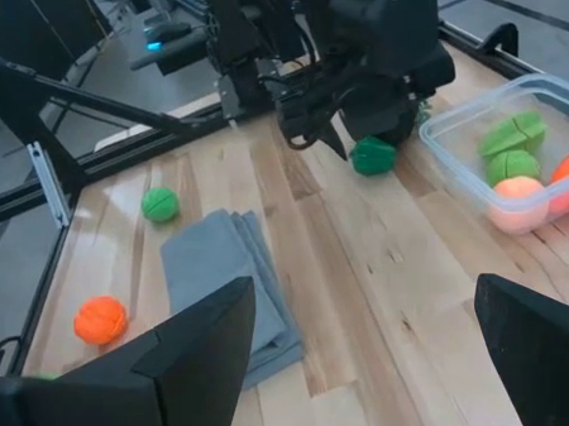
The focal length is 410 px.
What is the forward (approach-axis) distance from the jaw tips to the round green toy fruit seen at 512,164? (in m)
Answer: 0.32 m along the approach axis.
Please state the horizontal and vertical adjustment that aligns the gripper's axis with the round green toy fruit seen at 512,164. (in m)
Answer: It's 0.18 m to the right and 0.04 m down in the gripper's frame.
